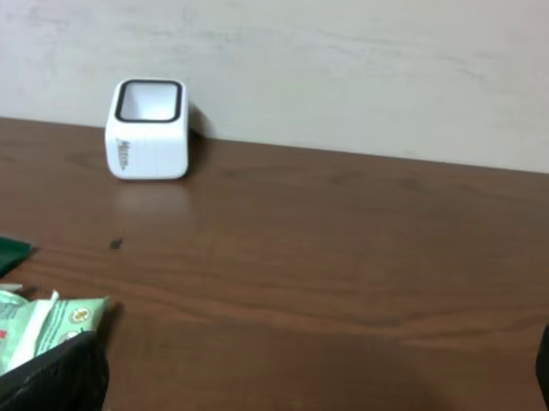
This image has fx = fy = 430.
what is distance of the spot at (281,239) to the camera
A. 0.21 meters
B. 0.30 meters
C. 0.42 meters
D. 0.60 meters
C.

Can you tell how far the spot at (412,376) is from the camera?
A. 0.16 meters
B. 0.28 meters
B.

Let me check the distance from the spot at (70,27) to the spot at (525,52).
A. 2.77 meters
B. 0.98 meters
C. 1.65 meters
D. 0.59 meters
D.

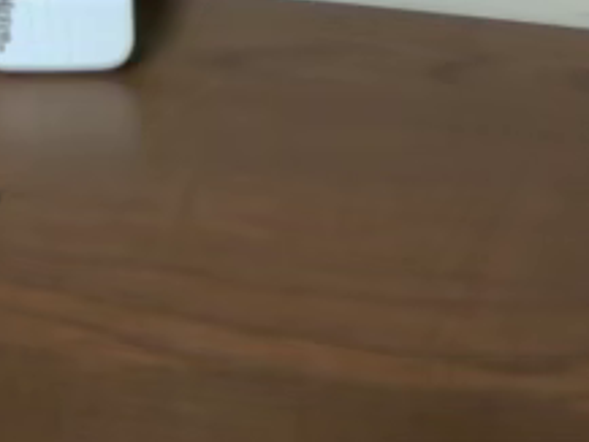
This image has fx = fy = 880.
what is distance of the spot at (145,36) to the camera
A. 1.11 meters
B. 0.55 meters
B.

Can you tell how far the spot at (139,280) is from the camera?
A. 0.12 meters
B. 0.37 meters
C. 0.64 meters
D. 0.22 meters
B.

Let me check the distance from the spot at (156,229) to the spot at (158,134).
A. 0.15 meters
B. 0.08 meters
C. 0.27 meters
B.

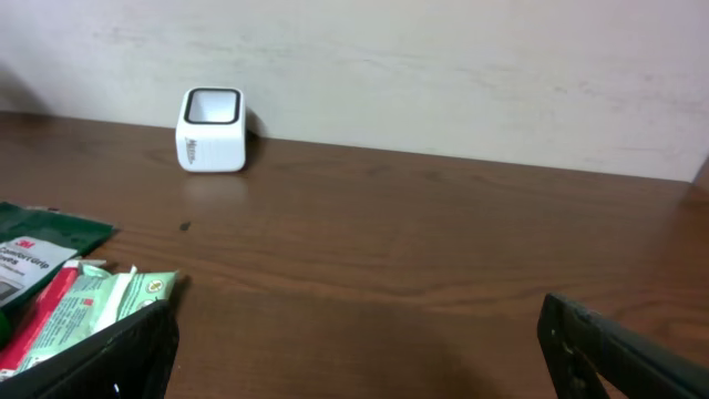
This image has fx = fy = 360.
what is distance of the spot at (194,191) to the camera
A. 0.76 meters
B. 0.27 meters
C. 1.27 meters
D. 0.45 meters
D.

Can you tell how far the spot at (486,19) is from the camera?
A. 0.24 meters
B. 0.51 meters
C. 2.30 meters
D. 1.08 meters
B.

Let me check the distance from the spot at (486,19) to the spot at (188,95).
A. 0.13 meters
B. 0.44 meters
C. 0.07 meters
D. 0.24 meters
B.

